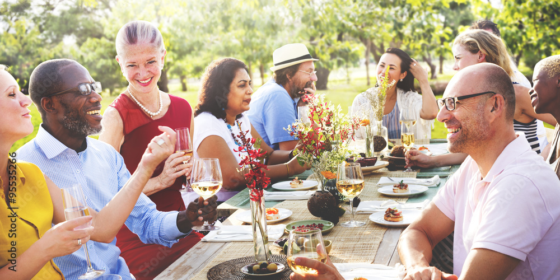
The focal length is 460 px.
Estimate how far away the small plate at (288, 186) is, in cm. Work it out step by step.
Edges: (271, 186), (317, 185)
True size ≈ 32.2 cm
Size in pixels = √((317 - 271)² + (186 - 185)²) = 46 px
Depth = focal length · true size / size in pixels = 460 · 32.2 / 46 = 322.0 cm
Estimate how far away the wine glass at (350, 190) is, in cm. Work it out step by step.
Edges: (350, 162), (351, 227)
True size ≈ 31.6 cm
Size in pixels = √((351 - 350)² + (227 - 162)²) = 65 px
Depth = focal length · true size / size in pixels = 460 · 31.6 / 65 = 223.6 cm
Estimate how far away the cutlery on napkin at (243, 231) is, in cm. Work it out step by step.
Edges: (207, 233), (283, 232)
True size ≈ 36.4 cm
Size in pixels = √((283 - 207)² + (233 - 232)²) = 76 px
Depth = focal length · true size / size in pixels = 460 · 36.4 / 76 = 220.3 cm
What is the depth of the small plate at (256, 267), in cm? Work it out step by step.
Edges: (240, 271), (285, 267)
True size ≈ 16.9 cm
Size in pixels = √((285 - 240)² + (271 - 267)²) = 45 px
Depth = focal length · true size / size in pixels = 460 · 16.9 / 45 = 172.8 cm
